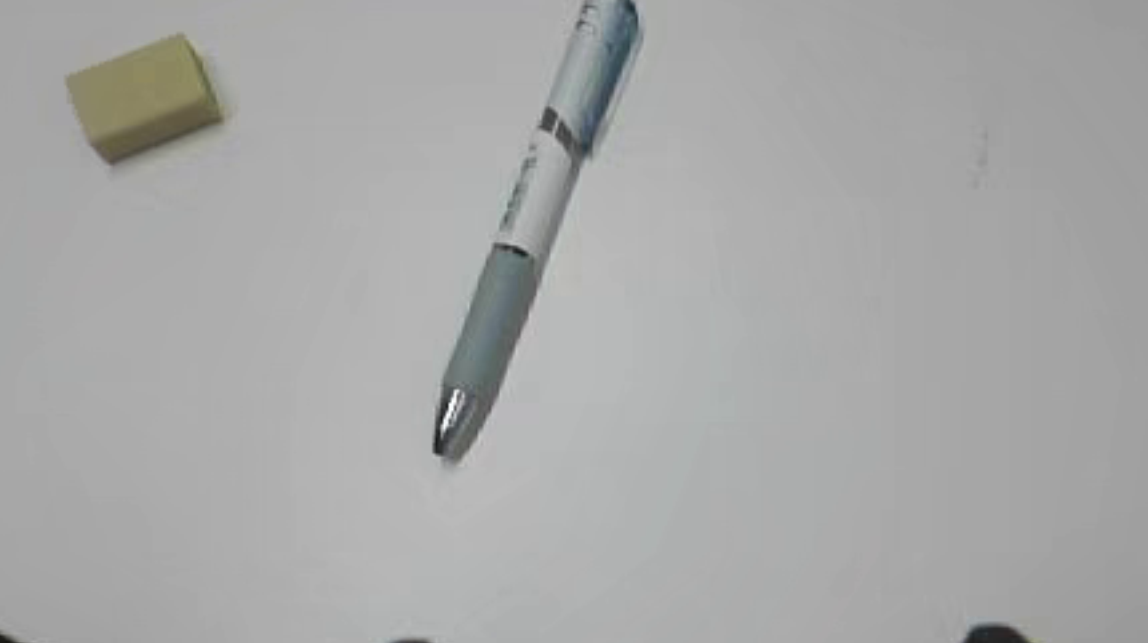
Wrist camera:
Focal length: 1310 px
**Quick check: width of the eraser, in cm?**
2.3 centimetres

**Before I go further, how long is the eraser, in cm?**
3.3 centimetres

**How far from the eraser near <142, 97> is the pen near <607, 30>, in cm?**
11.8 centimetres

